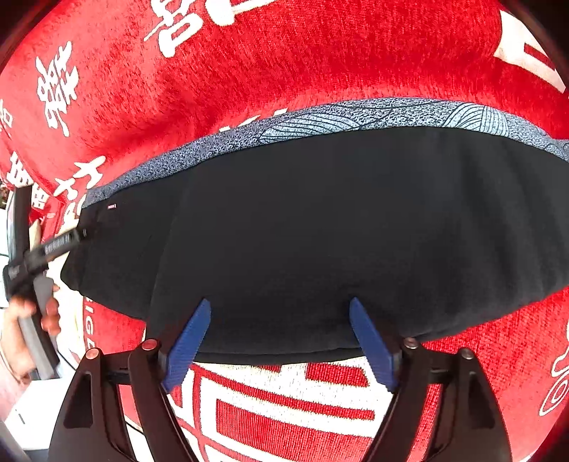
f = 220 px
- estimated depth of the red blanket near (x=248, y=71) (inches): 6
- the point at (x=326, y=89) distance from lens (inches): 7
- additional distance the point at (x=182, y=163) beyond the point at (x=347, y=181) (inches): 3
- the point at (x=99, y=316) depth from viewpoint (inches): 9
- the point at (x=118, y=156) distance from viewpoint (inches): 12
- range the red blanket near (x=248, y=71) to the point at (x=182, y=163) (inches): 4
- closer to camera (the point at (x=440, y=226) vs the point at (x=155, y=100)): point at (x=440, y=226)
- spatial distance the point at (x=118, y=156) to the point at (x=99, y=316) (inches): 11
